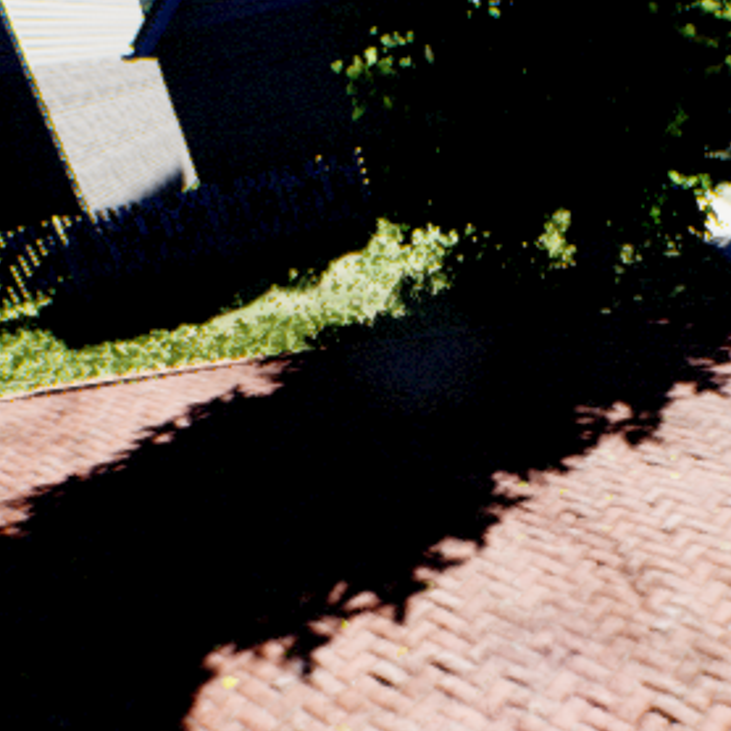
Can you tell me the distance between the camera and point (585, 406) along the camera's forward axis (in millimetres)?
9196

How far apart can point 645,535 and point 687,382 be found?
3.30 meters

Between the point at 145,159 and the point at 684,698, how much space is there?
838 inches

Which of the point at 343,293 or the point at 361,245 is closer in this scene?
the point at 343,293

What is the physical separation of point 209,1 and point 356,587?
1388 centimetres

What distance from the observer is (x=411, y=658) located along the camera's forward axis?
5.67 meters

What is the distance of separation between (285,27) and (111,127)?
6.03m

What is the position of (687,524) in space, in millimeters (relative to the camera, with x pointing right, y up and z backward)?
(2735, -1353, -6695)

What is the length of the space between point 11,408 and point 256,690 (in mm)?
7518

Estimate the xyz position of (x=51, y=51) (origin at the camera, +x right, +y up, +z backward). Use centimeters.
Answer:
(-613, 608, -1919)

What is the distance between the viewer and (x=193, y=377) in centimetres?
1190

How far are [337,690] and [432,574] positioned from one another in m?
1.42

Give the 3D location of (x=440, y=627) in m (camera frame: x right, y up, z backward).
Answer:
(0.57, -1.94, -5.95)

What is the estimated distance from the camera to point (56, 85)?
1892 centimetres

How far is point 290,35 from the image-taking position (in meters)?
17.5

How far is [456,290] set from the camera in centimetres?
1379

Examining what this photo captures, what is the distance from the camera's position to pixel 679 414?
28.4 feet

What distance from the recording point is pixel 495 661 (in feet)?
18.0

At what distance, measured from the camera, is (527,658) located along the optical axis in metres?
5.47
